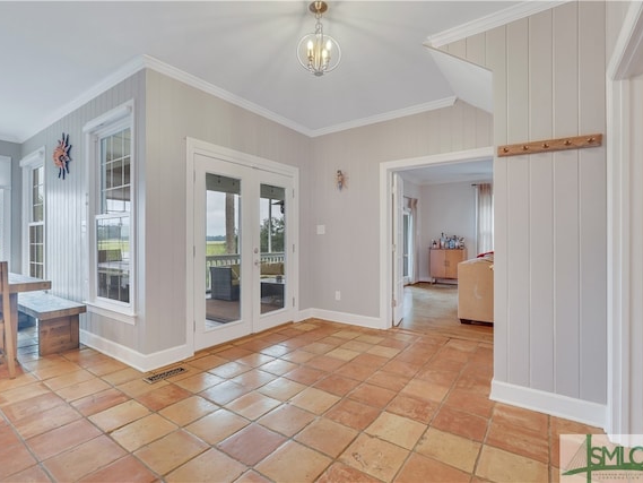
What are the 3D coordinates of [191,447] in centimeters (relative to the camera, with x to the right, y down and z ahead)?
(-71, 112, 177)

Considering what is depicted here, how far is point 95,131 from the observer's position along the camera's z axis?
131 inches

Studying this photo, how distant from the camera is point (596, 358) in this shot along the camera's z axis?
6.73 feet

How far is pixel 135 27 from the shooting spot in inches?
93.3

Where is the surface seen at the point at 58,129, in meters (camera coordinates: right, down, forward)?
(-3.21, -1.36, 3.92)

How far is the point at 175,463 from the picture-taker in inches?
64.6

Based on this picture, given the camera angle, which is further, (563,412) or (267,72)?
(267,72)

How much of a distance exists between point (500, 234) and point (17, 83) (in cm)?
460

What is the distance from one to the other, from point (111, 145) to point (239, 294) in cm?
202

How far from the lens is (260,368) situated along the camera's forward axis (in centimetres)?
285

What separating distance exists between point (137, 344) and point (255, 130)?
2.56 metres

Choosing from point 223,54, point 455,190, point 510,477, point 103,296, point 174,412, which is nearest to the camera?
point 510,477

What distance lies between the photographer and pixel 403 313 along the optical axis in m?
4.98

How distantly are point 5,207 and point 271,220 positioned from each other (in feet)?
13.5

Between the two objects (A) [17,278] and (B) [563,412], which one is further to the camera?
(A) [17,278]

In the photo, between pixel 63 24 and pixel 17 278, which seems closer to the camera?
pixel 63 24

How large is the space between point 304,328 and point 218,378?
5.28 feet

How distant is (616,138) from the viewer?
6.22 ft

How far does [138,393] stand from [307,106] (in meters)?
3.25

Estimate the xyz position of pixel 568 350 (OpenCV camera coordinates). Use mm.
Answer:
(1569, 689, 2124)

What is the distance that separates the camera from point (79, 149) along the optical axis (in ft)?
11.6

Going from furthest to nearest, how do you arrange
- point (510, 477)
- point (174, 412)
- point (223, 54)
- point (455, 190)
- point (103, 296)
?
point (455, 190) > point (103, 296) > point (223, 54) > point (174, 412) > point (510, 477)

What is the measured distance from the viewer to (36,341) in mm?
3564
